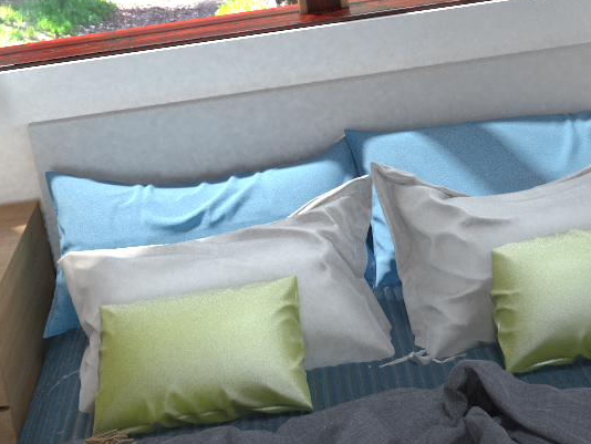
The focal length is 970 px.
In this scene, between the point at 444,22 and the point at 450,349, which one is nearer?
the point at 450,349

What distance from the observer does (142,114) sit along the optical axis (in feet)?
8.97

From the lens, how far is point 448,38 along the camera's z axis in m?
2.72

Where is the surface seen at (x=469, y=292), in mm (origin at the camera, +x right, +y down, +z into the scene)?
(395, 154, 2275)

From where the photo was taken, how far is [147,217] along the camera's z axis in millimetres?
2575

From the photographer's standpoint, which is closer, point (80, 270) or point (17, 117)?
point (80, 270)

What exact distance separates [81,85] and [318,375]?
107cm

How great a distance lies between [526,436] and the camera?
178 cm

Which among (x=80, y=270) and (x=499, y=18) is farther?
(x=499, y=18)

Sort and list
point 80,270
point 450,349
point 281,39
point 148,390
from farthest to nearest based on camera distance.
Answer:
point 281,39
point 80,270
point 450,349
point 148,390

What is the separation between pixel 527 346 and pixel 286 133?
3.14 ft

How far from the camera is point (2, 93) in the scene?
2723 mm

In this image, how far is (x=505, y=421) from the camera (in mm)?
1831

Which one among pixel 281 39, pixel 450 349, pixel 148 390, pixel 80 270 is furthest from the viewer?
pixel 281 39

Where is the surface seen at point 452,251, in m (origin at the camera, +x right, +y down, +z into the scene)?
(0.36, 0.06, 2.32)

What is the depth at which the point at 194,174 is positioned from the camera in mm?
2823

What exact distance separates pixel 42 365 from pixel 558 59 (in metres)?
1.66

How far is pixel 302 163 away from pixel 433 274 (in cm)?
54

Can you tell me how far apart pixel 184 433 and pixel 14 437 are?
526 mm

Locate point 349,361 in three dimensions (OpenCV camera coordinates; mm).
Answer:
(121, 309, 2312)

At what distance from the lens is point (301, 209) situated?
2.49 metres

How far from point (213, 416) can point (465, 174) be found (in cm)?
94

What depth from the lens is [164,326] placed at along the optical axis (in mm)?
2204
